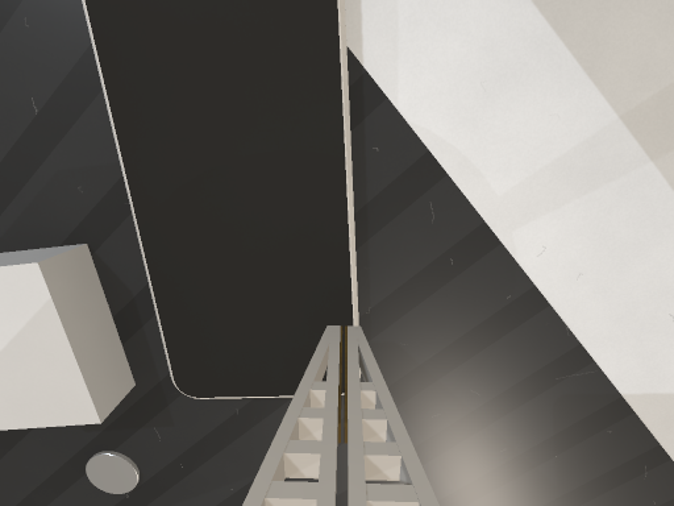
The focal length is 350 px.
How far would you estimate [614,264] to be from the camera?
0.413ft

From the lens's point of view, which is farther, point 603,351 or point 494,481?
point 494,481

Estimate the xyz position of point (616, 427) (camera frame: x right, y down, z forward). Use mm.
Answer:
(117, 73, 147)

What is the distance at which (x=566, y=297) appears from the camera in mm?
130

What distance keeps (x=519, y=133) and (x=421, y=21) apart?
4.7cm

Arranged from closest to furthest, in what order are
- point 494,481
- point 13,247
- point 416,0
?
point 416,0, point 13,247, point 494,481

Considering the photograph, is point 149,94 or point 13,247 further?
point 13,247

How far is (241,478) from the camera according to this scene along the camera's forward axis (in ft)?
0.538

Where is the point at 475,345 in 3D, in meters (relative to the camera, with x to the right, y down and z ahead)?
(0.055, 0.037, 0.138)

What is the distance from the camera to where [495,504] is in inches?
6.40

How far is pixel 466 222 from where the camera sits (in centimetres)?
12.3

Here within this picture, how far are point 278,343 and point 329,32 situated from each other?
10.4 cm

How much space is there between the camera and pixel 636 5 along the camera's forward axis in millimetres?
102

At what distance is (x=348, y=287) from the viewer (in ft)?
0.405

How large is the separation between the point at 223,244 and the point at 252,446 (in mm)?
97

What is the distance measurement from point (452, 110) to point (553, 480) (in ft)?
0.543

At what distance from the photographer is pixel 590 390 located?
142 mm
